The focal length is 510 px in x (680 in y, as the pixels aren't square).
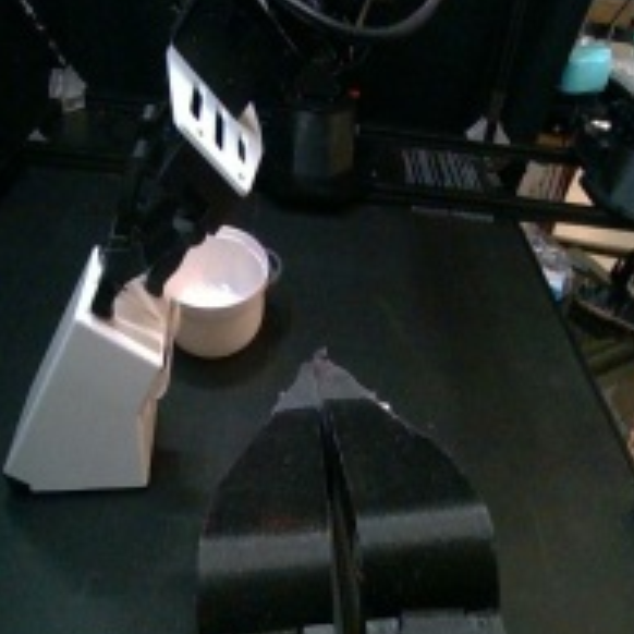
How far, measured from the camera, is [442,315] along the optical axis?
1.884ft

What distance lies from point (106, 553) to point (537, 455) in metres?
0.361

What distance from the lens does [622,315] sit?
2.787 feet

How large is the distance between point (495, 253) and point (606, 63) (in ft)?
1.319

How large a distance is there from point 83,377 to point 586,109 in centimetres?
85.2

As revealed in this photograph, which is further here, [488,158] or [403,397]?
[488,158]

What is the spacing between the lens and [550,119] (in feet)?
2.956

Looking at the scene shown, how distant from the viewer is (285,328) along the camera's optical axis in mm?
535

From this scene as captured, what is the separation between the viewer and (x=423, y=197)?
0.729m

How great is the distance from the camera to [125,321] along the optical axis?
345mm

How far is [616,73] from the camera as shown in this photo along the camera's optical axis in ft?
2.982

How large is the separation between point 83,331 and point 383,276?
0.367 m

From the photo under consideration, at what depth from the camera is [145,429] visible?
37.7 centimetres

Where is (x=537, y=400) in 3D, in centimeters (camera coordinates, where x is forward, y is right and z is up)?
(50.4, 21.6, -6.1)

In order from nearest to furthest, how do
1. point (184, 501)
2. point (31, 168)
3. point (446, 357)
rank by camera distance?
point (184, 501) < point (446, 357) < point (31, 168)

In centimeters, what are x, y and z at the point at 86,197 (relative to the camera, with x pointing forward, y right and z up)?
(66.6, -30.4, 11.8)

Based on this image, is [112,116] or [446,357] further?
[112,116]

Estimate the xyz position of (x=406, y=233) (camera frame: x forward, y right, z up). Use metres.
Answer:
(0.675, 0.118, 0.082)

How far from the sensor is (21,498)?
37.9cm

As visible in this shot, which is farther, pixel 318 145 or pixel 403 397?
pixel 318 145

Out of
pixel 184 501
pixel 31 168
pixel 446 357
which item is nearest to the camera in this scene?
pixel 184 501

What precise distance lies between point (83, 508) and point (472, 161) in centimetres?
68.7

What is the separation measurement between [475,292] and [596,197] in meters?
0.276
